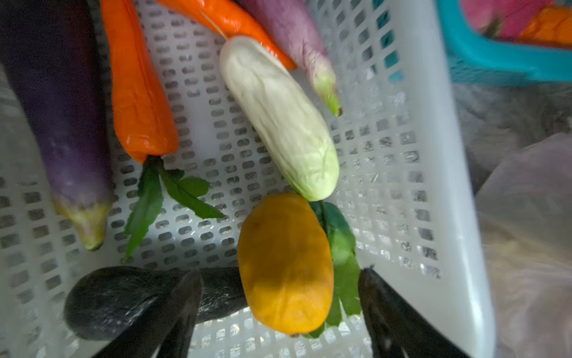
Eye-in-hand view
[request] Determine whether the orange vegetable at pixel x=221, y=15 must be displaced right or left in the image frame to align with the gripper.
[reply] Right.
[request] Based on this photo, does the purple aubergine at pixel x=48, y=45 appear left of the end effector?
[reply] Yes.
